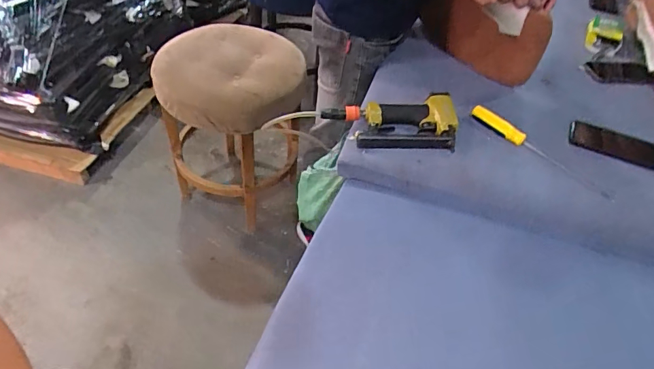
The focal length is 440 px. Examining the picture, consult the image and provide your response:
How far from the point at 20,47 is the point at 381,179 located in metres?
1.39

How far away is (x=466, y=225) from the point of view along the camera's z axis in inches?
28.54

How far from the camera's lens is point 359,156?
0.80 meters

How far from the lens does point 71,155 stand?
1699 millimetres

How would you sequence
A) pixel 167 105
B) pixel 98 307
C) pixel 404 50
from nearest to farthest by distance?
1. pixel 404 50
2. pixel 167 105
3. pixel 98 307

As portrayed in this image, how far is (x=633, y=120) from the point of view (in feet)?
2.92

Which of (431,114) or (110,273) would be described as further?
(110,273)

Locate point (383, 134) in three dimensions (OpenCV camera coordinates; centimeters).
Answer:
(10.4, -9.2, 81.7)

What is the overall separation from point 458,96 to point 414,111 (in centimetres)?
14.2

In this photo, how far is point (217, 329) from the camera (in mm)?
1402

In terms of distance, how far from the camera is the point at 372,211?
2.451 ft

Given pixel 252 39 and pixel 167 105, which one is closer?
pixel 167 105

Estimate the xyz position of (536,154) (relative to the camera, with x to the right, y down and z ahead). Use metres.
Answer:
(0.388, -0.056, 0.825)

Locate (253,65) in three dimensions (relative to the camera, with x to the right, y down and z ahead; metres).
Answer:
(-0.225, -0.367, 1.365)

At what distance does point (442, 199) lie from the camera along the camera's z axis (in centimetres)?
75.6

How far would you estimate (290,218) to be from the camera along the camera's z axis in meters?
1.65

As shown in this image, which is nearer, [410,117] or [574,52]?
[410,117]

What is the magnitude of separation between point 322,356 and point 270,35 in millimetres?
1140

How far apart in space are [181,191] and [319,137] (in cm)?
80.2

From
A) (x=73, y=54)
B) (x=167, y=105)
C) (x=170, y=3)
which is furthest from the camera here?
(x=170, y=3)

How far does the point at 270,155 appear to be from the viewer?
206.5 cm

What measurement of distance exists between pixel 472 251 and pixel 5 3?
1641 millimetres

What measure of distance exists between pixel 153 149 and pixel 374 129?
1.39 m
